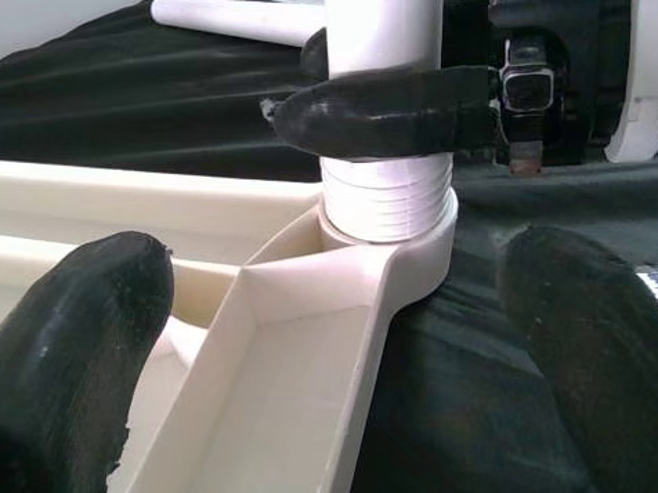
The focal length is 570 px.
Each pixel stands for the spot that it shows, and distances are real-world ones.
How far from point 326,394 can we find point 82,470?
0.134 metres

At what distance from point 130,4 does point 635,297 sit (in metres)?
0.655

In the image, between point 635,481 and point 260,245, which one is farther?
point 260,245

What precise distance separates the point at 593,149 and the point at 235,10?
358 mm

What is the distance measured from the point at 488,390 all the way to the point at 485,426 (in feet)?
0.048

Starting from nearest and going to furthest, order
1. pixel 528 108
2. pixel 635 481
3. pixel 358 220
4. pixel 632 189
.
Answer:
pixel 635 481
pixel 528 108
pixel 358 220
pixel 632 189

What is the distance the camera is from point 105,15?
552 mm

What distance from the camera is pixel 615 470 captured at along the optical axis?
74mm

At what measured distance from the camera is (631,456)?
2.81 inches

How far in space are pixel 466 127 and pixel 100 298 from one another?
0.386 feet

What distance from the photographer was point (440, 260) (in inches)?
8.87

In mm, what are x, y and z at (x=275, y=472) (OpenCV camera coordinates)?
(-17, 70, 173)

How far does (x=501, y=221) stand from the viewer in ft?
0.900

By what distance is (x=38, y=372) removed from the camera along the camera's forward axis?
0.060 metres

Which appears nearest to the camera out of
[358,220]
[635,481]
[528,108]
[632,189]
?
[635,481]

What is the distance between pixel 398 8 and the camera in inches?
6.30

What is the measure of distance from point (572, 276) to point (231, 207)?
6.80 inches

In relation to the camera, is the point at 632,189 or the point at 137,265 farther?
the point at 632,189

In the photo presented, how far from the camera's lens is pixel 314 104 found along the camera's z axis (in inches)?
6.73

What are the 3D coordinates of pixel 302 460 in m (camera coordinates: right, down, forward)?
(-0.009, 0.066, 0.175)

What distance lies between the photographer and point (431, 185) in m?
0.201

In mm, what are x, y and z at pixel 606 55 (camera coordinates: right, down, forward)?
(72, -50, 147)
